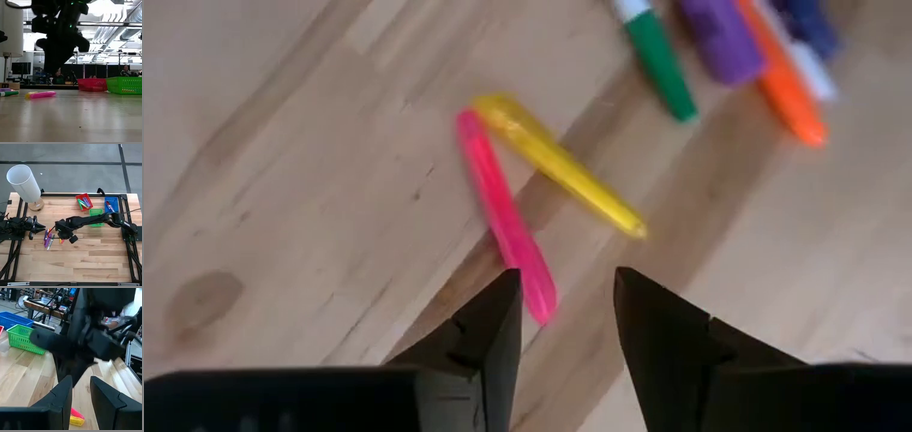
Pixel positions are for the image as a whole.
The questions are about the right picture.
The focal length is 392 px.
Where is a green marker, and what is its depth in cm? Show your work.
Location: (658, 60)
Opposite edges: (641, 65), (672, 50)
Size in the image = √((672 - 641)² + (65 - 50)²) = 34 px
Physical size ≈ 1.3 cm
Distance = focal length × physical size / size in the image = 392 × 1.3 / 34 = 15.0 cm
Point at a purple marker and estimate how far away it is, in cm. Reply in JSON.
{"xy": [720, 44], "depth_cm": 15.6}
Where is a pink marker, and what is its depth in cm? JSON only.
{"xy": [503, 216], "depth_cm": 15.4}
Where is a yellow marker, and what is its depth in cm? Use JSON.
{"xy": [557, 167], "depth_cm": 15.5}
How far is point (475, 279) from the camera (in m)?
0.16
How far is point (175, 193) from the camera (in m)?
0.14
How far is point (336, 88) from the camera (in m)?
0.14
